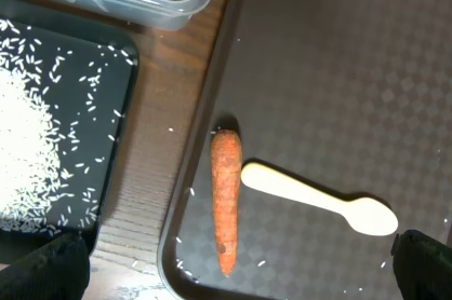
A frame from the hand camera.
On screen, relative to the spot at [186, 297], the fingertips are higher.
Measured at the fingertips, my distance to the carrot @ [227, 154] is 0.195 metres.
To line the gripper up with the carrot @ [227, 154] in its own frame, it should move 0.008 metres left and 0.076 metres down.
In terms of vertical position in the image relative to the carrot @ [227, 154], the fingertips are further down.
